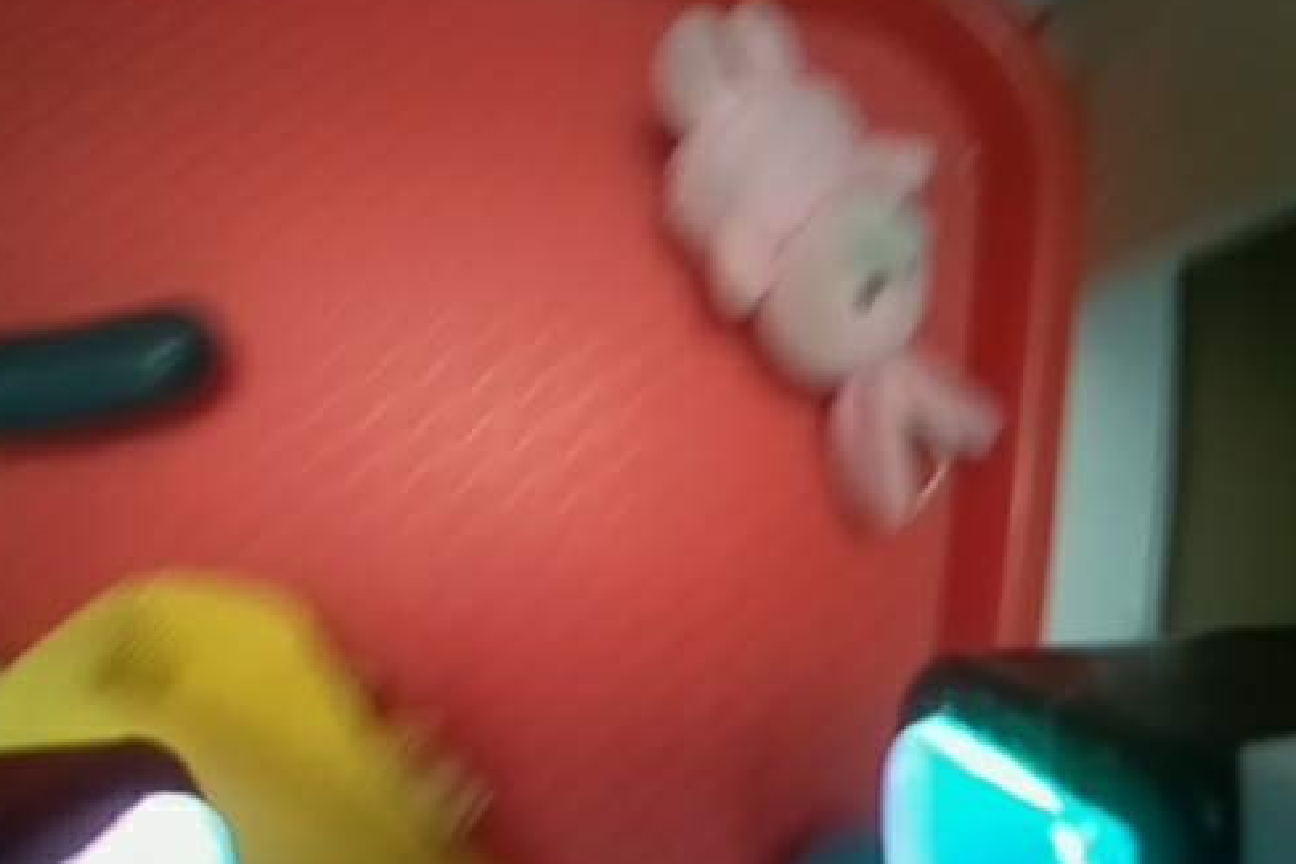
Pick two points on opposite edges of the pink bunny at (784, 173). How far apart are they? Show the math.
True span ≈ 11.6 cm
Endpoints: (678, 21), (982, 455)
Span in the image = √((982 - 678)² + (455 - 21)²) = 530 px
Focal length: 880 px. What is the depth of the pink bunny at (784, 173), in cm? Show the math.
Depth = focal length · true span / span in the image = 880 · 11.6 / 530 = 19.3 cm
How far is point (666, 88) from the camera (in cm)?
19.1
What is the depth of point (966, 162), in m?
0.201
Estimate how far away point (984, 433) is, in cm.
18.4
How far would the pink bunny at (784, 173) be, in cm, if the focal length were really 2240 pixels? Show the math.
Depth = focal length · true span / span in the image = 2240 · 11.6 / 530 = 49.0 cm
